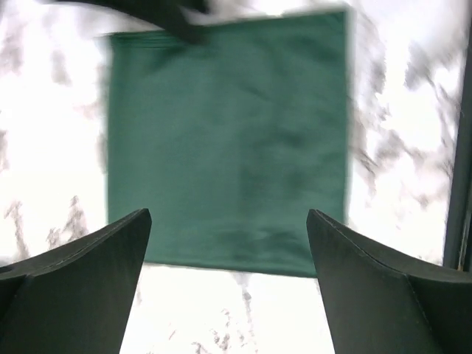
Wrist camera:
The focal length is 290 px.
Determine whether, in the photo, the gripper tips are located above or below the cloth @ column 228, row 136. below
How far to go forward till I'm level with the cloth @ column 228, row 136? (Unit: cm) approx. 13.3 centimeters
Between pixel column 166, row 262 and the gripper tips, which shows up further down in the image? pixel column 166, row 262
